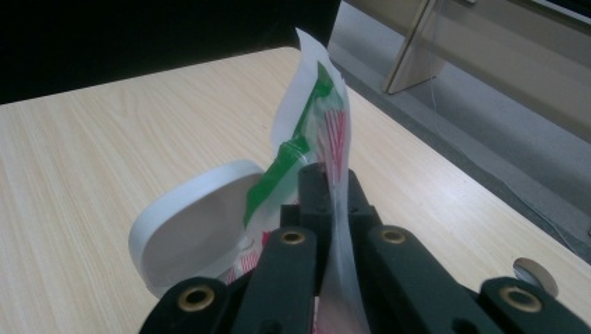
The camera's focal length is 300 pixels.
camera distance: the white container near (190, 227) less than the point at (534, 159)?
=> yes
In this picture, how far from the camera is the point at (109, 220)?
=> around 297 mm
Does the point at (531, 24) appear closer to the camera than the point at (195, 260) in this picture?
=> no
For this photo, is the point at (280, 14) or the point at (509, 118) closer to the camera?
=> the point at (280, 14)
What's the range from the camera to the point at (75, 164)?
=> around 334 mm
Find the real distance, not the image one, between the white container near (190, 227) and the point at (109, 220).
=> around 214 mm
